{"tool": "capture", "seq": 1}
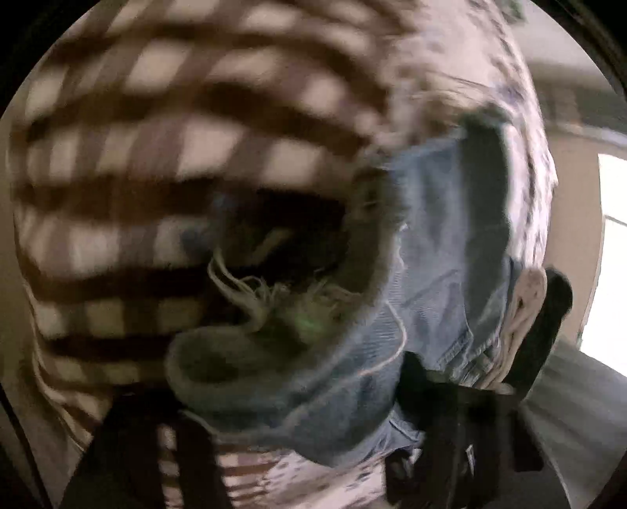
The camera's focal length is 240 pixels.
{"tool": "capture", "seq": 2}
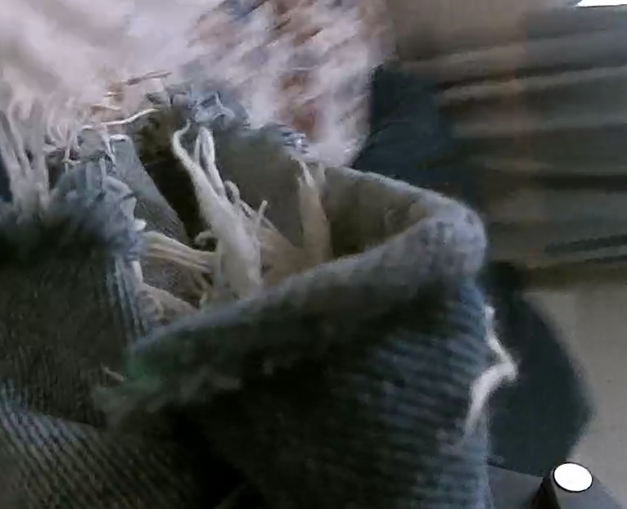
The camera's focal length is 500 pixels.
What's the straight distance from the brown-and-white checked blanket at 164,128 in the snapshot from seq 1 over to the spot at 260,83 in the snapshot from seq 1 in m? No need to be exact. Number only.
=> 0.03
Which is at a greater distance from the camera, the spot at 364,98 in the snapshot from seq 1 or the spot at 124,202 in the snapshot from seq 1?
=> spot at 364,98 in the snapshot from seq 1
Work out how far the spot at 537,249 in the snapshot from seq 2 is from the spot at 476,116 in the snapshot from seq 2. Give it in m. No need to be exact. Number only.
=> 0.47
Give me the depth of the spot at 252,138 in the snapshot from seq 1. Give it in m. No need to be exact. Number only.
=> 0.07
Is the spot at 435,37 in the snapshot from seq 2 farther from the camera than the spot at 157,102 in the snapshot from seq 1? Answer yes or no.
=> yes
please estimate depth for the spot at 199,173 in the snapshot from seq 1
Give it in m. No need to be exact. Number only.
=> 0.06
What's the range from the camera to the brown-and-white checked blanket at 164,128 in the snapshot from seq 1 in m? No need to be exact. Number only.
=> 0.05
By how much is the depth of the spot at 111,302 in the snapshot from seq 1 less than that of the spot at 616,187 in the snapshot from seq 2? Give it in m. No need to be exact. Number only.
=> 1.22
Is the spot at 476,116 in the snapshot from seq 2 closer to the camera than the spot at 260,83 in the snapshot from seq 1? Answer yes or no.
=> no
